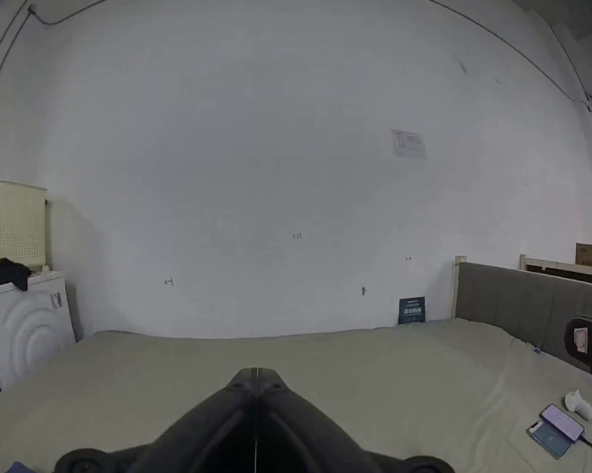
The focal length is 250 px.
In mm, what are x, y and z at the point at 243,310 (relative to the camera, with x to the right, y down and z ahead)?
(-247, 352, 1126)

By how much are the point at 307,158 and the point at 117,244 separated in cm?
106.4

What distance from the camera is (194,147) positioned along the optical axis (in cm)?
111.7

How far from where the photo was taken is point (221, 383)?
2.114ft

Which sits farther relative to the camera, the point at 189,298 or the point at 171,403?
the point at 189,298

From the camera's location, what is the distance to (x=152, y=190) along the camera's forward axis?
1082mm

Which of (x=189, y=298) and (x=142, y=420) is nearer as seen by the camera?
(x=142, y=420)

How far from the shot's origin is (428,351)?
0.831m

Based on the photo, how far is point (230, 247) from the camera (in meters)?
1.130

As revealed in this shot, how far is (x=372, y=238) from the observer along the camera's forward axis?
123.1 cm

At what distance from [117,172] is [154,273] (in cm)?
58.8

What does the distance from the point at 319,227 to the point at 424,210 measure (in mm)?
625

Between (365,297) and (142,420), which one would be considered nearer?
(142,420)

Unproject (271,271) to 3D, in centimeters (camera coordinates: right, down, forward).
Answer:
(-11.6, 16.6, 115.2)

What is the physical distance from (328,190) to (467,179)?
969 millimetres

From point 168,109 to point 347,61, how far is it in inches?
41.31

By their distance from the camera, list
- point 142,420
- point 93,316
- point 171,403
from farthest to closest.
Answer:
point 93,316 > point 171,403 > point 142,420

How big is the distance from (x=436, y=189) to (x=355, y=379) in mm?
1139

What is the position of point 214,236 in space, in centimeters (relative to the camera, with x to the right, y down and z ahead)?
(-37.9, -0.5, 112.1)

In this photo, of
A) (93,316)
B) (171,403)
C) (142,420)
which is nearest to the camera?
(142,420)

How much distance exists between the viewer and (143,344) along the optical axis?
88.3 centimetres

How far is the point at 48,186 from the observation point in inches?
38.31

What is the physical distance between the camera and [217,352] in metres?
0.884
